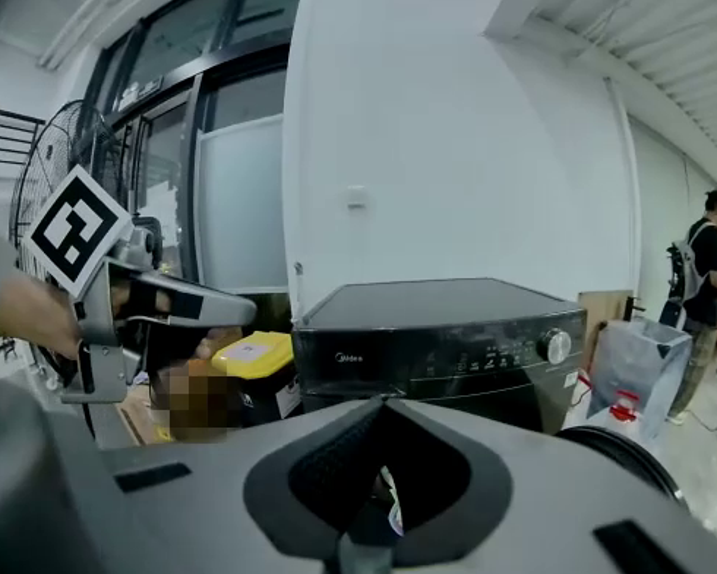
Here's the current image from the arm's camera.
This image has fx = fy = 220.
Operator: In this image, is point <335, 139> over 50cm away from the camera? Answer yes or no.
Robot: Yes.
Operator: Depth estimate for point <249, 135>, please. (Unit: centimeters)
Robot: 128.9cm.
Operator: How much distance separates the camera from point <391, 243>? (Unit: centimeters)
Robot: 102.0cm.
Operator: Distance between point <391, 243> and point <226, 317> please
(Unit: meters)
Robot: 0.923m.
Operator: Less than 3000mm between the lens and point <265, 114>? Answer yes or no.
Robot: Yes.
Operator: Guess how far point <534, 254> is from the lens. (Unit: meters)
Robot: 0.947m.
